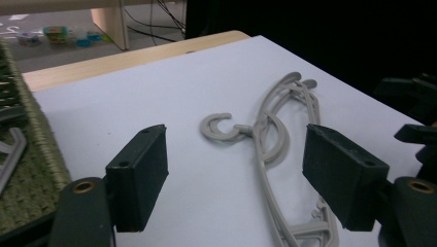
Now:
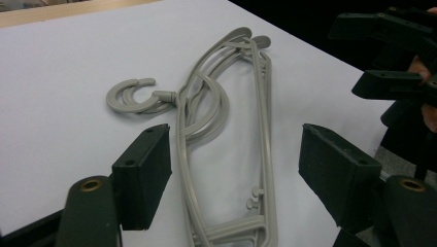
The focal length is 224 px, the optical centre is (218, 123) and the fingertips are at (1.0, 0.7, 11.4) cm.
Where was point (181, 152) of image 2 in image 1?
[263, 172]
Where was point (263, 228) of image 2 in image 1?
[327, 231]
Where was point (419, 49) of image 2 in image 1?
out of view
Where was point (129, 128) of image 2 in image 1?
[218, 151]
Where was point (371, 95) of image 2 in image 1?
[408, 140]
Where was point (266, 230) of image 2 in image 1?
[330, 232]
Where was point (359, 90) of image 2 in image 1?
[400, 136]
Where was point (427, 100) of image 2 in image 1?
out of view
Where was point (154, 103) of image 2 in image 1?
[236, 134]
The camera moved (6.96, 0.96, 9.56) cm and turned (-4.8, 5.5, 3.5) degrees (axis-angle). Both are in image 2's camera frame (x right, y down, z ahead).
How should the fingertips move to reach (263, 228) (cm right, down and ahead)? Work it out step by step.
Same point in image 1: (327, 231)
Lens distortion: small
With the camera's turn undone = (327, 231) rotated by (4.8, -5.5, -3.5) degrees = (304, 199)
Disparity in x = 304 - 263 = 41 px
Pixels from centre = 304 - 218 = 86 px
Depth = (focal length * move right - pixels from centre * move ahead) / disparity = (224 * 6.96 - 86 * 9.56) / 41 = (1559.04 - 822.16) / 41 = 736.88 / 41 = 18.0 cm
Right of the camera = (x - centre x) * depth / focal length = (263 - 218) * 18.0 / 224 = 3.6 cm
Down from the camera = (y - centre y) * depth / focal length = (228 - 123) * 18.0 / 224 = 8.4 cm
From the fingertips = (right, down, depth) - fingertips = (3.6, 8.4, 18.0) - (1.0, 0.7, 11.4) = (2.6, 7.7, 6.6) cm
Would closing now pinch that exact spot? no
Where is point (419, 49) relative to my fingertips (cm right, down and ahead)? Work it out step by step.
Same point in image 1: out of view, so can't triangulate
Estimated depth ~ 20.8 cm
Right of the camera ~ 18.9 cm
Down from the camera ~ -6.9 cm
From the fingertips = (right, down, depth) - fingertips = (18.9, -6.9, 20.8) - (1.0, 0.7, 11.4) = (17.9, -7.6, 9.4) cm
Would closing now pinch that exact spot? no
